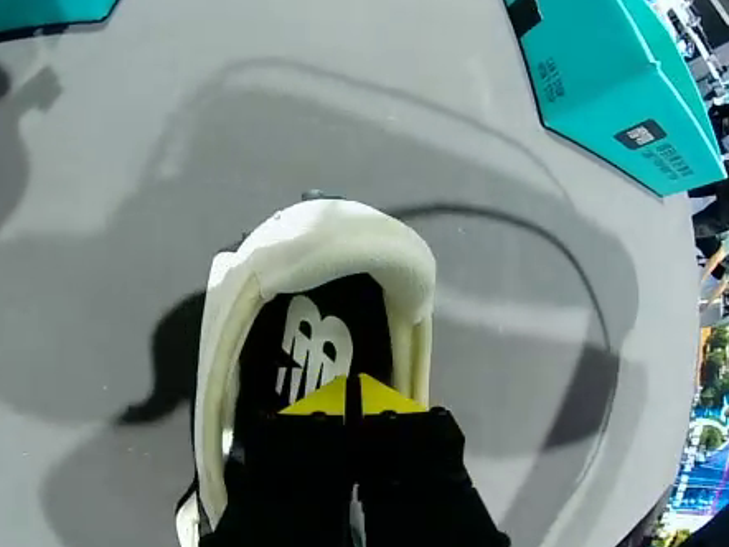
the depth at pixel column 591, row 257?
30.5 cm
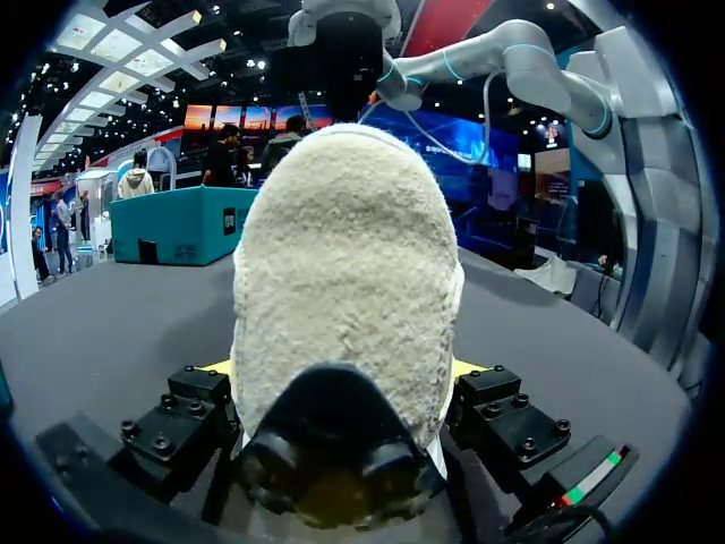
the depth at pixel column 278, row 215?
6.2 cm
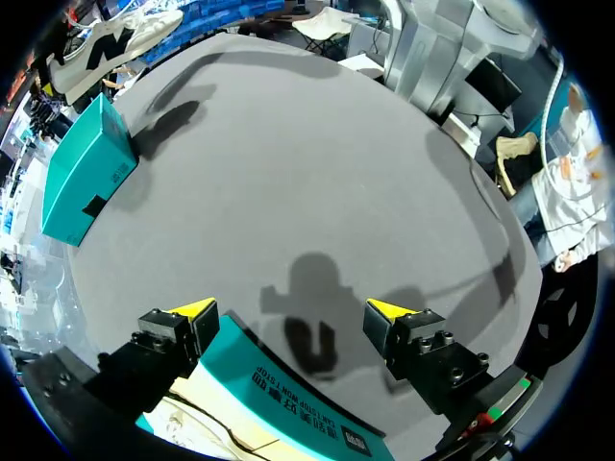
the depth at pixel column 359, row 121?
37.1 cm
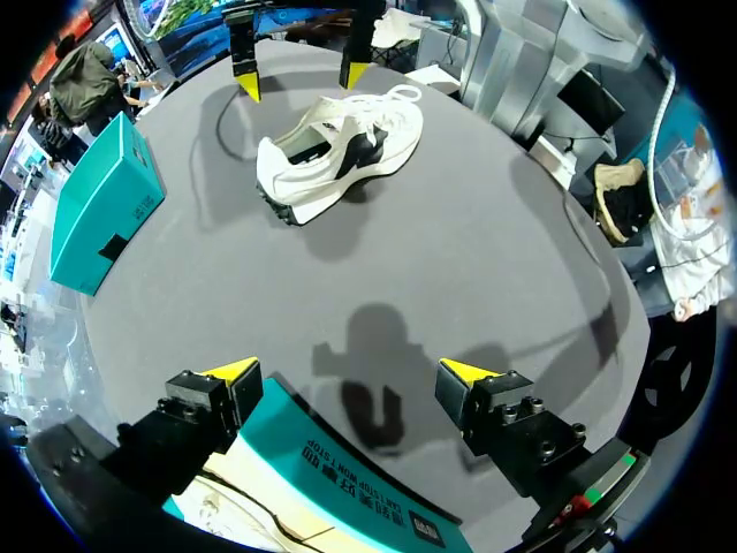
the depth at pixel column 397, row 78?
44.2 cm
